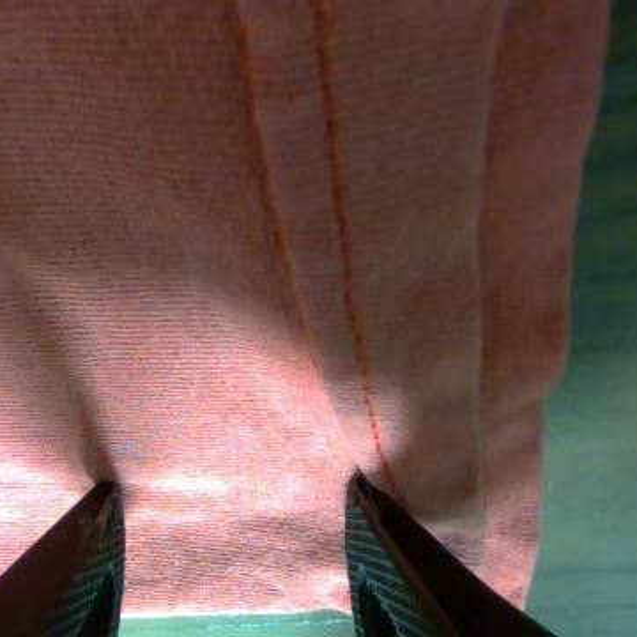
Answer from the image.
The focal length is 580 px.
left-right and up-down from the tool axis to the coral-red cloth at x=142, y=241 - Left by 1 centimetre; up by 5 centimetres.
